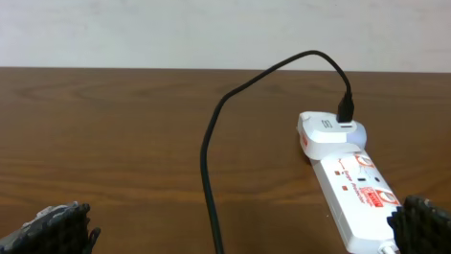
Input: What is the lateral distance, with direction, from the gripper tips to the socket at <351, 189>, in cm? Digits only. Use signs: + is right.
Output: +11.6
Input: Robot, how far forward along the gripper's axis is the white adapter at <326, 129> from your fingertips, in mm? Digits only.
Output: 235
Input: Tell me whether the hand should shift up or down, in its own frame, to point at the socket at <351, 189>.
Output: down
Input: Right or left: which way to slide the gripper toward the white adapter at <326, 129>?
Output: right
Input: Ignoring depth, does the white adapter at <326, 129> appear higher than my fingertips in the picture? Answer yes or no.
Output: yes
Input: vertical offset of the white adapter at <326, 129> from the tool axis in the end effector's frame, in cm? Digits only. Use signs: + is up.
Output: -8.5
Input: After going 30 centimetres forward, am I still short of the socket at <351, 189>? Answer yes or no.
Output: no
